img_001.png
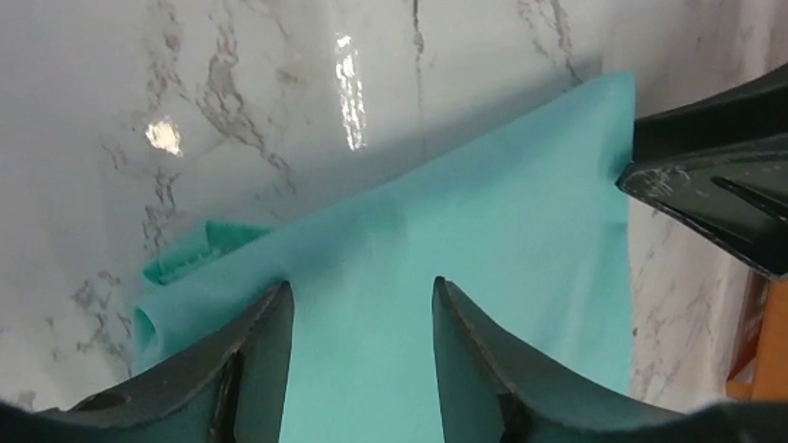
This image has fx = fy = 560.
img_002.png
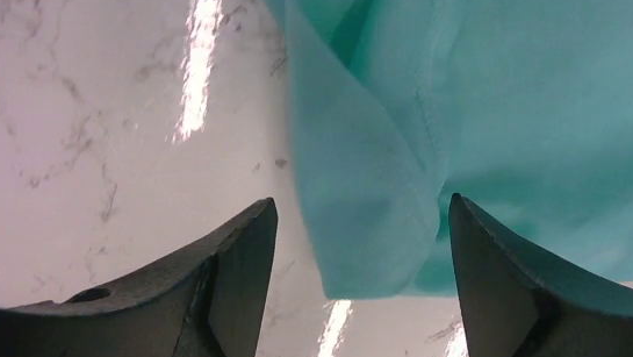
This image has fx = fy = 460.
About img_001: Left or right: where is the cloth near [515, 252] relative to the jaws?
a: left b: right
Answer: b
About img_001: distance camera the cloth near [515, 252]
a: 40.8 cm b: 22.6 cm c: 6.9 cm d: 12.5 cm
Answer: b
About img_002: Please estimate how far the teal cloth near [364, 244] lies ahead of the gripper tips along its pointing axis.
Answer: 0.7 cm
